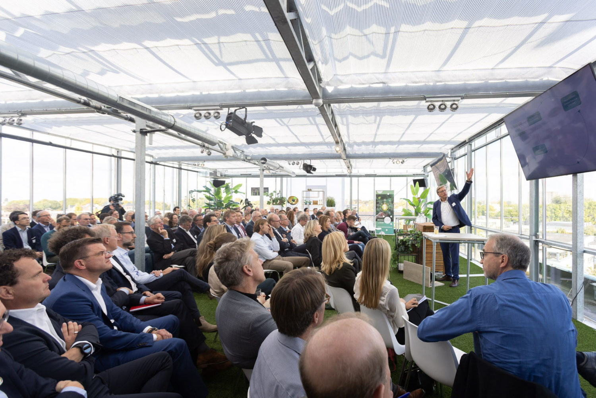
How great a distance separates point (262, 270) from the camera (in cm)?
211

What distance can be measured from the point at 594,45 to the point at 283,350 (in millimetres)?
4455

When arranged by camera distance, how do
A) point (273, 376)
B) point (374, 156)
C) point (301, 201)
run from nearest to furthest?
1. point (273, 376)
2. point (374, 156)
3. point (301, 201)

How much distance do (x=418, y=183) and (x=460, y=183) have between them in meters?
4.74

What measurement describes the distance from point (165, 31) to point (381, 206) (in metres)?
13.2

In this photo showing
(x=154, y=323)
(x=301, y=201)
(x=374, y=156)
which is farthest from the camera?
(x=301, y=201)

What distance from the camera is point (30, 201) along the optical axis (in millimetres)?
8414

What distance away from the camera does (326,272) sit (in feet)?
10.4

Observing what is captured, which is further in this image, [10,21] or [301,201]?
[301,201]

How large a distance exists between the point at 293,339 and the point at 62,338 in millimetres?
1449

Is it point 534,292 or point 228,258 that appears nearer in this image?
point 534,292

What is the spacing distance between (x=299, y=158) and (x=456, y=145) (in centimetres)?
524

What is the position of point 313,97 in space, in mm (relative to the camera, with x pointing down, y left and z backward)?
(-1524, -236, -4527)

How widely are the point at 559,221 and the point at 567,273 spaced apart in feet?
2.60

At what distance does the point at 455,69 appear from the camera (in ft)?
13.0

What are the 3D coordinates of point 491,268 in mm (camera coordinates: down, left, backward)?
(437, -1225, -1902)

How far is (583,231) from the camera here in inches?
154

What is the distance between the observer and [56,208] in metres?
9.34

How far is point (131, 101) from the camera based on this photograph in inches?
167

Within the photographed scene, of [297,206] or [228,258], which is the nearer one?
[228,258]

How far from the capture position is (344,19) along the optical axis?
2.83 meters

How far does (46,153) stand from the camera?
8.76 m

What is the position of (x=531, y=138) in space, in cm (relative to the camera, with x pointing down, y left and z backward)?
(-77, -299, -386)
